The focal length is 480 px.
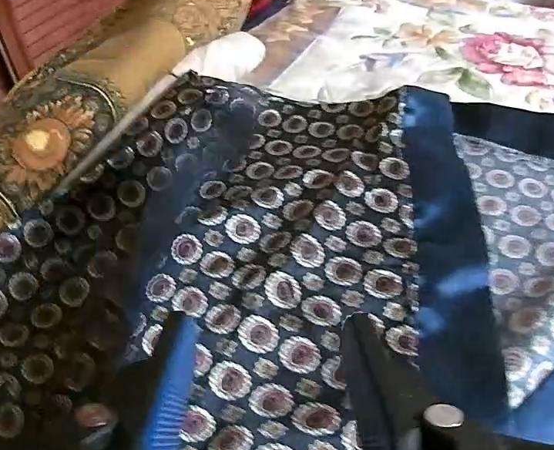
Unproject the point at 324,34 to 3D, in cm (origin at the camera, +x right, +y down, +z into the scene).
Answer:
(10.2, -40.3, 95.7)

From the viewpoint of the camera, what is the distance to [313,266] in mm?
178

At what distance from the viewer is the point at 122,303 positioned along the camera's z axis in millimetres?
177

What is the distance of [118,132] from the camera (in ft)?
0.805

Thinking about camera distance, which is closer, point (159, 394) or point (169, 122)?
point (159, 394)

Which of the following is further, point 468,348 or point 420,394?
point 468,348

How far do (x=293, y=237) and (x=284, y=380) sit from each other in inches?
2.45

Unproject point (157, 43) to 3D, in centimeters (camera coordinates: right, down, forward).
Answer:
(-7.4, -11.2, 27.5)

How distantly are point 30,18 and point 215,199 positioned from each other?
72.5 centimetres

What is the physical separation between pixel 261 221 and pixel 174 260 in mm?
40

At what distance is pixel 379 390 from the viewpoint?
0.275 ft

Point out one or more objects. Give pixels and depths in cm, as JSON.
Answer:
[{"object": "floral bedspread", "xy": [503, 66], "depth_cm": 82.3}]

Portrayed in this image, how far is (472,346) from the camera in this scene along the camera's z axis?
5.51 inches

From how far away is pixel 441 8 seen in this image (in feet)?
3.492

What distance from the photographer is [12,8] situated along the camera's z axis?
2.186 feet

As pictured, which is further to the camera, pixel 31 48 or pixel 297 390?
pixel 31 48

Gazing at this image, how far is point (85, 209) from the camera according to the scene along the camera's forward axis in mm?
212

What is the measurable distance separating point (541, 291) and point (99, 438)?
147 mm
